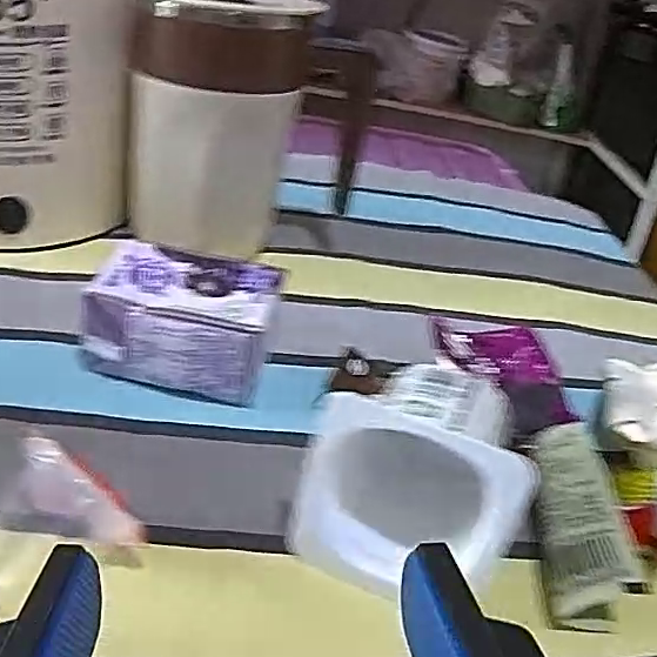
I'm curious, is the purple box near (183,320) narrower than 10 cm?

yes

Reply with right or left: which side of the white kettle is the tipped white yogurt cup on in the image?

right

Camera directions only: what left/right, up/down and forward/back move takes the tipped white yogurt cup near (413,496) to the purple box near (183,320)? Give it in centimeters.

left: 7.3 cm, up: 5.5 cm, forward: 5.9 cm

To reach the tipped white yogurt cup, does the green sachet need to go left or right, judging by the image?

left

